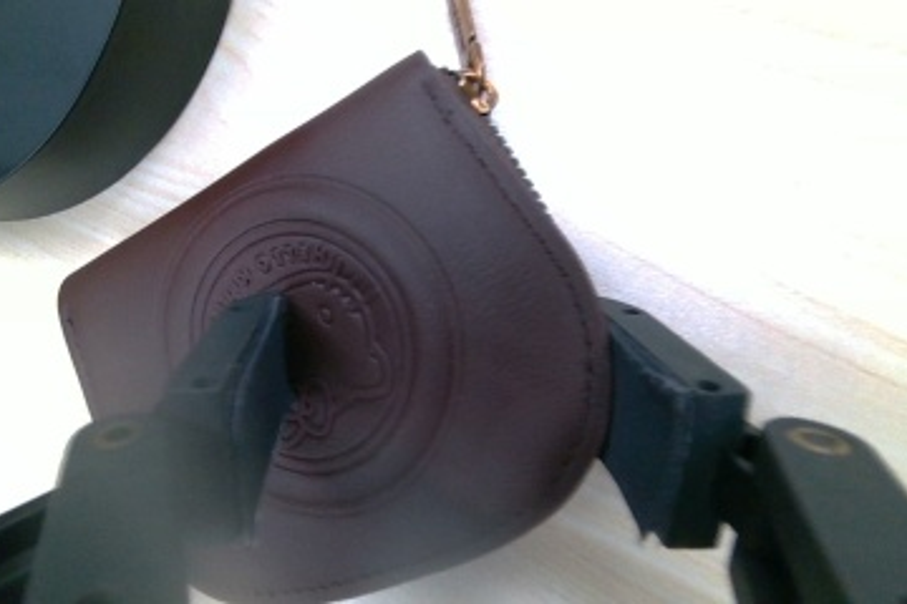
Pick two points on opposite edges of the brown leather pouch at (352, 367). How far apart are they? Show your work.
Real size ≈ 8.5 cm
Edges: (230, 178), (472, 554)
Size in pixels = sqrt((472 - 230)^2 + (554 - 178)^2) = 447 px
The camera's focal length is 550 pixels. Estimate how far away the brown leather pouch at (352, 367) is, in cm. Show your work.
Distance from the camera = focal length * real size / size in pixels = 550 * 8.5 / 447 = 10.5 cm
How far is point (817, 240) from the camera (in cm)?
10.6
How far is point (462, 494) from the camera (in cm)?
10.0
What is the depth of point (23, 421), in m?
0.16
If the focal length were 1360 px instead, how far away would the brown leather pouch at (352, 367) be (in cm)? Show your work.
Distance from the camera = focal length * real size / size in pixels = 1360 * 8.5 / 447 = 25.9 cm
